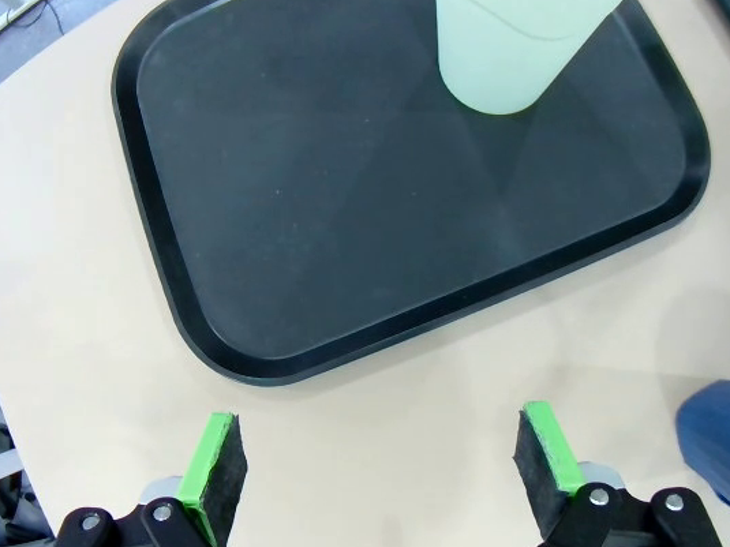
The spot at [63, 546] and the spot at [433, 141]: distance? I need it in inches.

About 10.2 in.

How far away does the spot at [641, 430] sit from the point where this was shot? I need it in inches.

10.3 in from the camera.

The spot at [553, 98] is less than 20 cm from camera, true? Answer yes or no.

No.

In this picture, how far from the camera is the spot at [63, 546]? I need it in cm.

It's about 7.7 cm away.

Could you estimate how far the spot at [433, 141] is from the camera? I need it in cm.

Somewhere near 27.7 cm.

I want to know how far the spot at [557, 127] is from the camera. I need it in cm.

27.1 cm or so.

